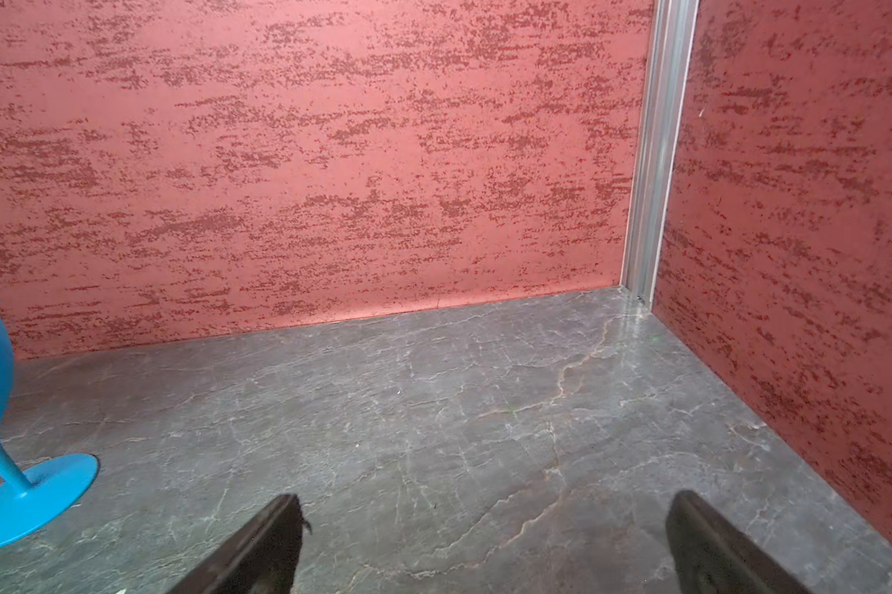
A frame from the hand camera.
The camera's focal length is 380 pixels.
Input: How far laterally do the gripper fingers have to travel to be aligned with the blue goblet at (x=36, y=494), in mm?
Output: left by 330
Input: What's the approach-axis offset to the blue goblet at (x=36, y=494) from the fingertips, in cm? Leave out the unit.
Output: 12.7
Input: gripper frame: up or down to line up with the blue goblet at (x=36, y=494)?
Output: down
